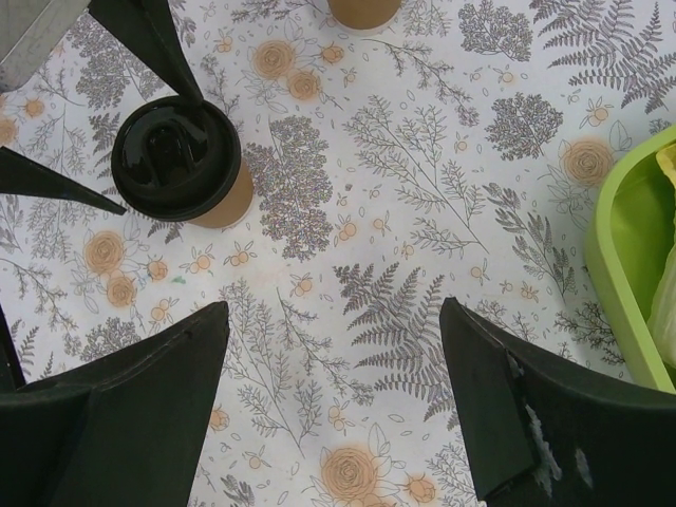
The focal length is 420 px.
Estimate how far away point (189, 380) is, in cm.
11.1
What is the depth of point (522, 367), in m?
0.09
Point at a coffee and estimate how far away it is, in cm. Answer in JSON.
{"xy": [357, 15], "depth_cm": 34.7}
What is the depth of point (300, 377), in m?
0.34
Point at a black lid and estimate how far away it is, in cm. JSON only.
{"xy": [176, 150], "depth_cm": 26.7}
